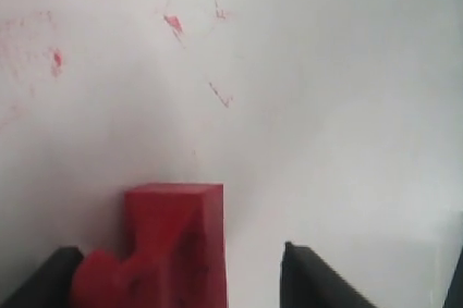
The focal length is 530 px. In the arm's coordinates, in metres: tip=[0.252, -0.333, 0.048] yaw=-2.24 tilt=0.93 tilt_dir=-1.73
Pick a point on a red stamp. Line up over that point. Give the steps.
Red stamp: pixel (174, 281)
Spot straight below the gripper: (175, 283)
Gap right in the image ≈ 0.000 m
Gap up in the image ≈ 0.000 m
Image right, in the arm's axes = (cos(yaw), sin(yaw)) = (cos(-2.24), sin(-2.24)) = (-0.620, -0.784)
Image up, in the arm's axes = (-sin(yaw), cos(yaw)) = (0.784, -0.620)
Move = gap right * image right + gap up * image up = 0.000 * (-0.620, -0.784) + 0.000 * (0.784, -0.620) = (0.000, 0.000) m
Goal = tip + move = (0.252, -0.333) + (0.000, 0.000) = (0.252, -0.333) m
Length of the move = sqrt(0.000^2 + 0.000^2) = 0.000 m
Lined up before moving (within 0.02 m)? 0.000 < 0.02, so yes
